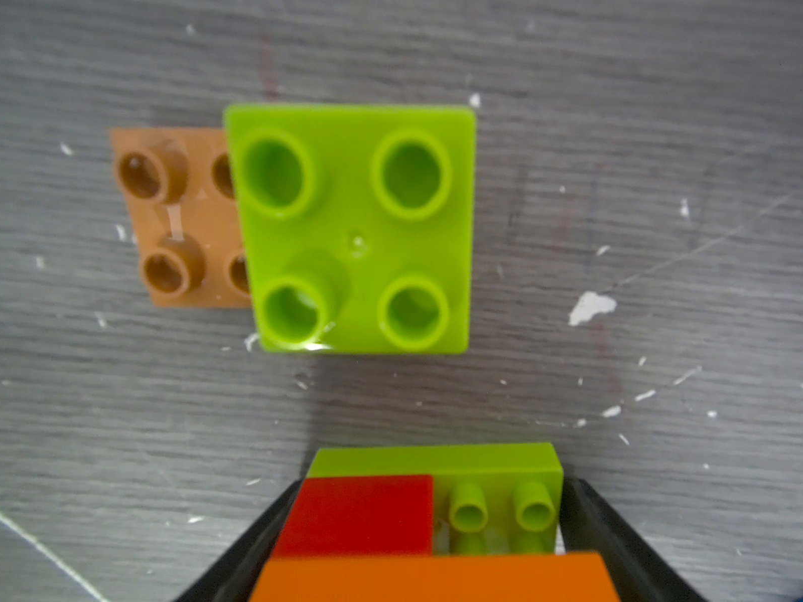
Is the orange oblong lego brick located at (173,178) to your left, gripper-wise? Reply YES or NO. YES
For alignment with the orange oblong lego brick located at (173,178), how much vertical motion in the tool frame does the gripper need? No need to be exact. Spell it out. eight centimetres up
